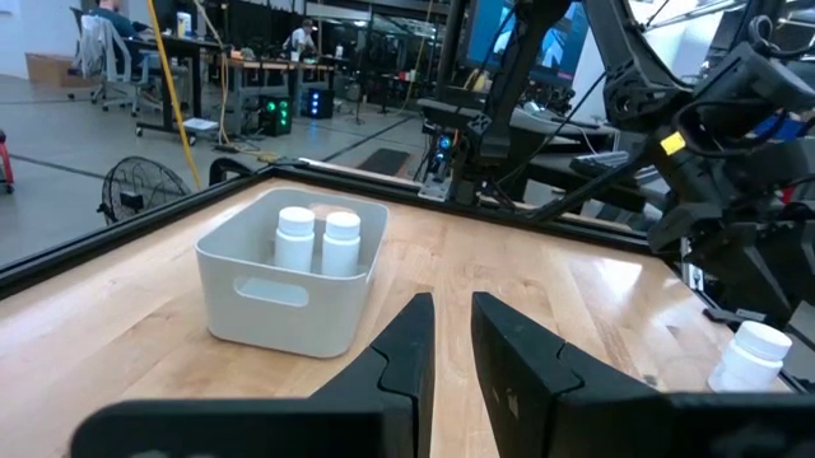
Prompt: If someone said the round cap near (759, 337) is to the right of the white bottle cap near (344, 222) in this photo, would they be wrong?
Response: No.

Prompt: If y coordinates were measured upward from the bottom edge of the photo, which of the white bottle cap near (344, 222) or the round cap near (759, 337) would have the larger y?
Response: The white bottle cap.

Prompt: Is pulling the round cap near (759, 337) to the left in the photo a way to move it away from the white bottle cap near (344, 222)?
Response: No.

